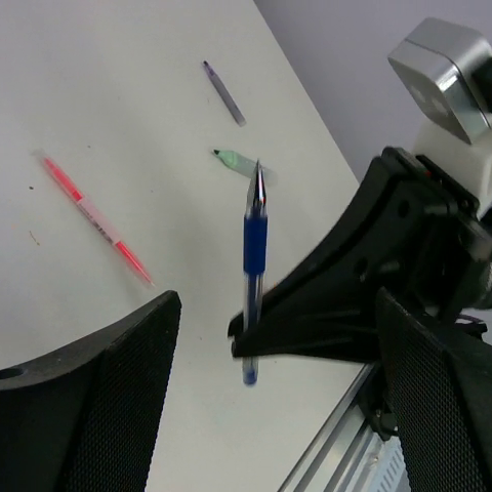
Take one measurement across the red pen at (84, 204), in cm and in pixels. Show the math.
True span ~ 15.3 cm
Endpoints: (38, 150), (153, 284)
Span in pixels = sqrt((153 - 38)**2 + (284 - 150)**2) = 177 px
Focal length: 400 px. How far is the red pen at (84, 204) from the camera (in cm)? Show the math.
Depth = focal length * true span / span in pixels = 400 * 15.3 / 177 = 34.6 cm
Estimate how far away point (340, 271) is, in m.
0.193
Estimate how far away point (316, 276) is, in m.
0.205
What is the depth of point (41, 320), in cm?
29.5
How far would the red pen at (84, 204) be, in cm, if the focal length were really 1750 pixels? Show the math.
Depth = focal length * true span / span in pixels = 1750 * 15.3 / 177 = 151.3 cm
